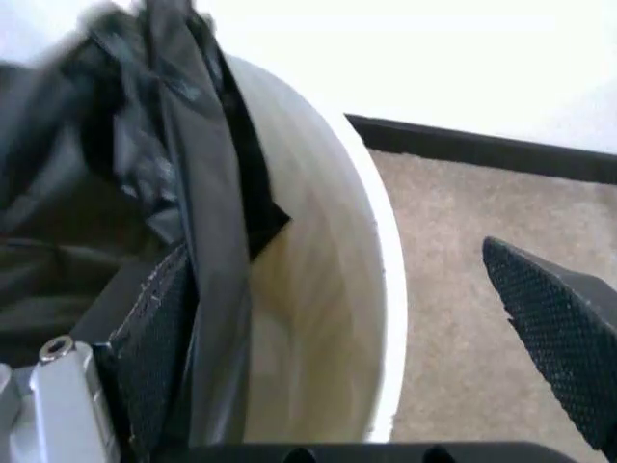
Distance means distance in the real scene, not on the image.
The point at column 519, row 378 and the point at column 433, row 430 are 15 centimeters apart.
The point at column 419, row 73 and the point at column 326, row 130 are 30 centimeters apart.
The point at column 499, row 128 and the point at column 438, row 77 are 15 centimeters apart.
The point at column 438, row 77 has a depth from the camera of 44 centimeters.
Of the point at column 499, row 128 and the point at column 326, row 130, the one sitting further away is the point at column 499, row 128.
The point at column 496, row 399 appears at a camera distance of 42 centimeters.
